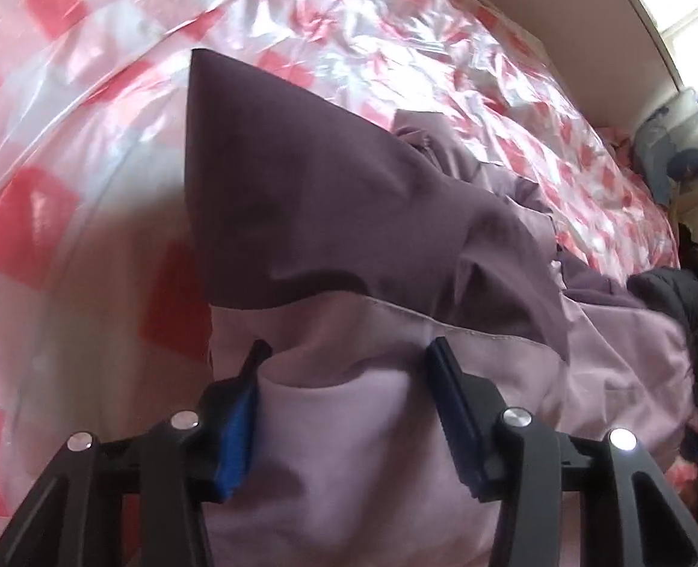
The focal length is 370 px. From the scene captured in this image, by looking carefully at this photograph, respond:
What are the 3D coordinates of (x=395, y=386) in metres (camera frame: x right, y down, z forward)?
(0.015, 0.033, 0.114)

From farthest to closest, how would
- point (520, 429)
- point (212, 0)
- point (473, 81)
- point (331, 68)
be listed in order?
point (473, 81) > point (331, 68) > point (212, 0) > point (520, 429)

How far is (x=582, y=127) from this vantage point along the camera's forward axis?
68.7 cm

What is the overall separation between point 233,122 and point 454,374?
0.344 ft

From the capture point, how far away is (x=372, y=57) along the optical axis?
38.0 cm

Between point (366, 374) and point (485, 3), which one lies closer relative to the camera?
point (366, 374)

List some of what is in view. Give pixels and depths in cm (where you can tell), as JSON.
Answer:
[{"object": "large padded jacket", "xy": [349, 427], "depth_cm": 10.5}, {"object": "red-and-white checked plastic sheet", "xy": [18, 96]}]

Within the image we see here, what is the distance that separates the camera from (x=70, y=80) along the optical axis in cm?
14.3

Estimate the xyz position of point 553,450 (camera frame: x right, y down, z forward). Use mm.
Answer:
(42, 36, 63)

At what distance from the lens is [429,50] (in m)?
0.466

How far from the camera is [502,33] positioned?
0.641 metres

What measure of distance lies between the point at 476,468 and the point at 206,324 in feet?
0.457

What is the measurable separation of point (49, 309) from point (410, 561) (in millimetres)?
176

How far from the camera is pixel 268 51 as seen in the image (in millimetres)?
283

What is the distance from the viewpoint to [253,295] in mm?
119

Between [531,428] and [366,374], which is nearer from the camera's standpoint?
[531,428]

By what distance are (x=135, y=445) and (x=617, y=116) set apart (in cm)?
143.8

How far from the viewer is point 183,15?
23.0 cm
